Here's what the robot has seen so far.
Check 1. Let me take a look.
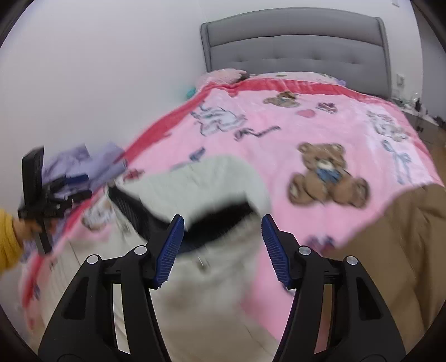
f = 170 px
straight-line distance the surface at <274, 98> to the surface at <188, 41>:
96.8cm.
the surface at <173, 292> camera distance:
18.2cm.
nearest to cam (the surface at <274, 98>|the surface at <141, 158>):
The surface at <141, 158>.
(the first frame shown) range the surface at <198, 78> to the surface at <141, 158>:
99.1cm.
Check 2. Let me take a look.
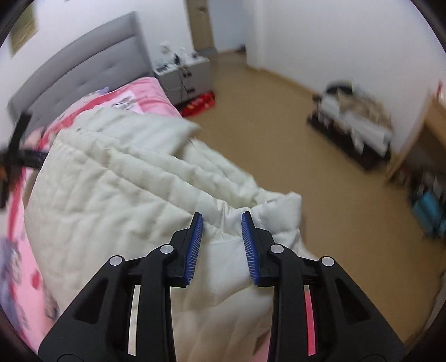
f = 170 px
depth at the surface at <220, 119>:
143.5cm.
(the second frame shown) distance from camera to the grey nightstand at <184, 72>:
127.1cm.
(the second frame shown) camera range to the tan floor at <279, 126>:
131.0cm.
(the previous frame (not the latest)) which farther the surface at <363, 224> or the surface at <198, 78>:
The surface at <198, 78>.
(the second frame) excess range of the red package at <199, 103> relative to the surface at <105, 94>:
61.5cm.
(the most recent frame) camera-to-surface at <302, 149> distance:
112.3cm.
